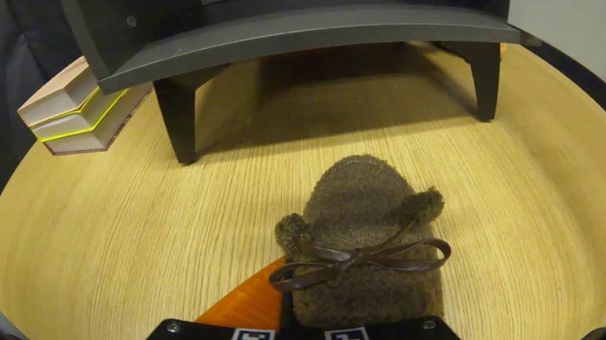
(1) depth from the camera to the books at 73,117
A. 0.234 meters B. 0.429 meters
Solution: A. 0.234 meters
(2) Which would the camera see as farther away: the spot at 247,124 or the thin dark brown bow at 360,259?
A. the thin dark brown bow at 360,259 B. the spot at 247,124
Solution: B. the spot at 247,124
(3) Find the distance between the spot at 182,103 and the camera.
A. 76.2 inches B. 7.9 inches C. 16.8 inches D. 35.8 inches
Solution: B. 7.9 inches
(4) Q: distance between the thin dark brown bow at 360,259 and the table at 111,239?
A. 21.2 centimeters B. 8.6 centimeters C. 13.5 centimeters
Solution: A. 21.2 centimeters
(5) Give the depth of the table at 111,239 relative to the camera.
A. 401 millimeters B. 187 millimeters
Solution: B. 187 millimeters
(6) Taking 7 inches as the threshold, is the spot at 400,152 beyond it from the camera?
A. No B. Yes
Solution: B. Yes
